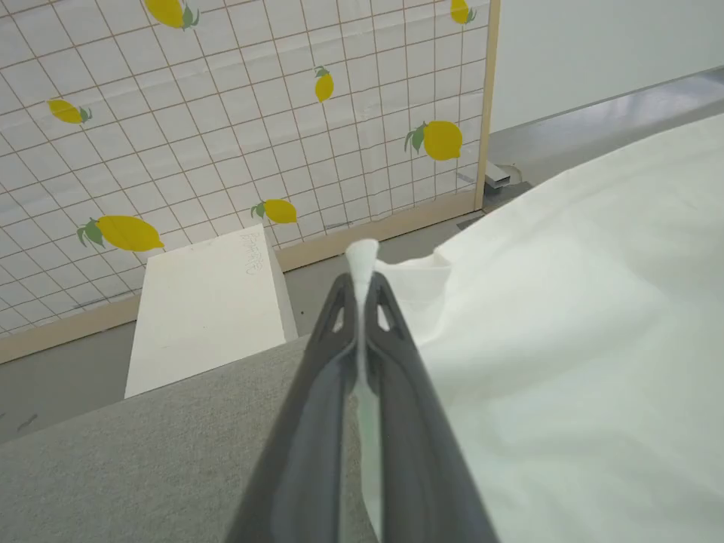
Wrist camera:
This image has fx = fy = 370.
The depth of the spot at (609, 111) is 40.9 inches.
The depth of the spot at (216, 50) is 19.1 inches.
The depth of the spot at (378, 126) is 25.2 inches.
The depth of the spot at (194, 129) is 21.4 inches.
The depth of the spot at (4, 516) is 7.4 inches.
